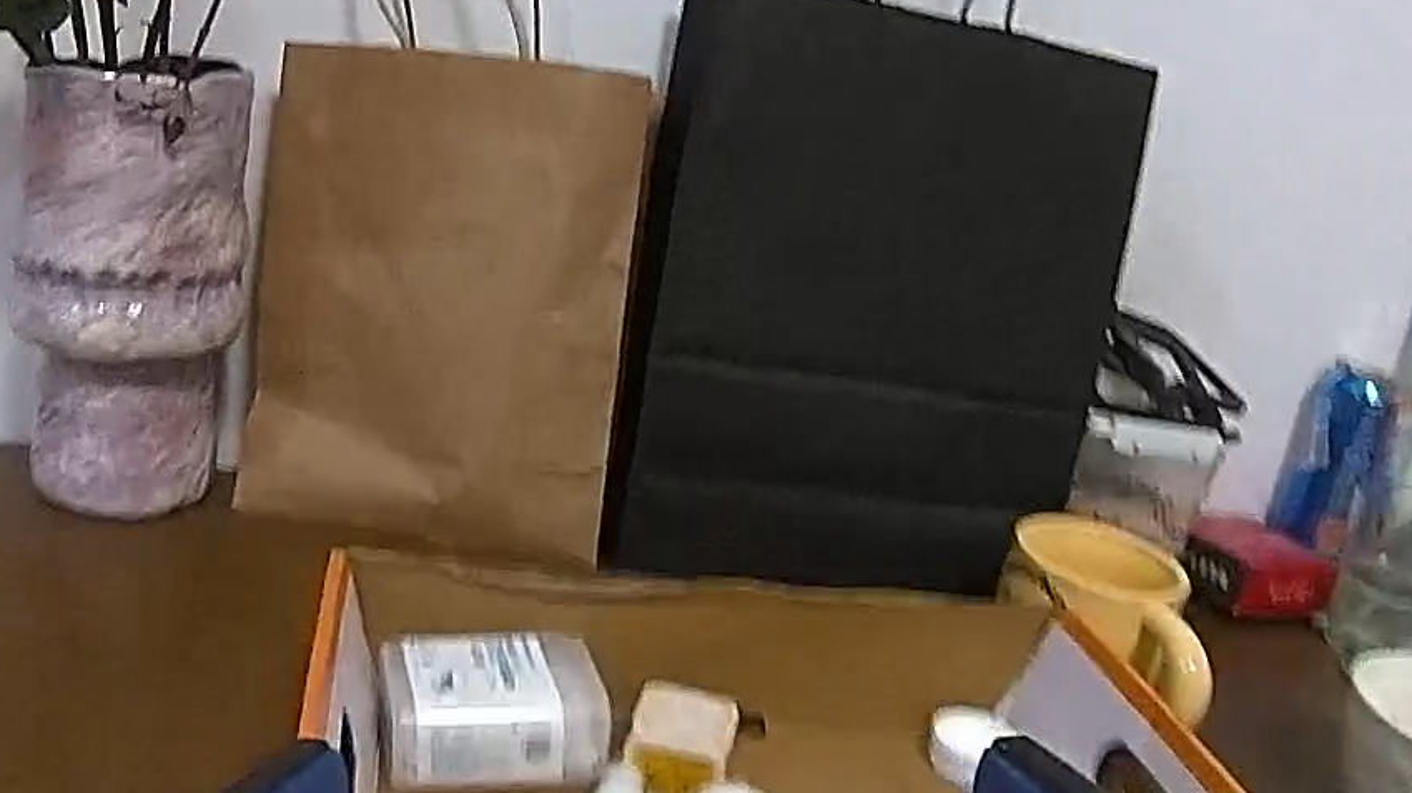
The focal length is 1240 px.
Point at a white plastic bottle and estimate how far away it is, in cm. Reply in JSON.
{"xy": [489, 709], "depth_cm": 45.4}
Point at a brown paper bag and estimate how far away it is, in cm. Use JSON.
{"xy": [444, 308], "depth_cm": 66.2}
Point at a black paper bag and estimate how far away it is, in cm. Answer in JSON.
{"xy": [877, 308], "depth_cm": 64.8}
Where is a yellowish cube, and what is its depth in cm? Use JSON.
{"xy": [679, 727], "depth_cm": 48.2}
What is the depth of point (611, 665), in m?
0.529
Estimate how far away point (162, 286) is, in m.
0.592
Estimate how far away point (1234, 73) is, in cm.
73.6
